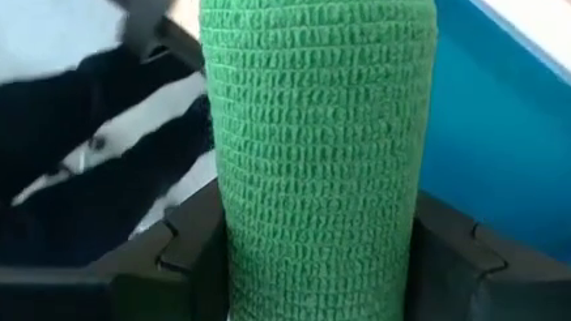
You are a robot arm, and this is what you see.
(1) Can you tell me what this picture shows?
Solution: A close-up of a green, crinkly roll between dark gripper fingers, with a blurry blue area on the right and dark and pale stripes on the left.
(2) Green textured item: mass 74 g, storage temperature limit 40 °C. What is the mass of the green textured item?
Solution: 74 g
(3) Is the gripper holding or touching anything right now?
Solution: Yes, it appears to have a green, textured roll between its dark fingers.
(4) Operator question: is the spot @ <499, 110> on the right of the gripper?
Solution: Yes
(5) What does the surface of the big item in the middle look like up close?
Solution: It has a crinkled, fabric-like texture with rows of small ridges running across it.
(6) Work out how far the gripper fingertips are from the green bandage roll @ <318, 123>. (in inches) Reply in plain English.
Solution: The gap from the gripper tips to the green bandage roll @ <318, 123> is around 1.8 in.
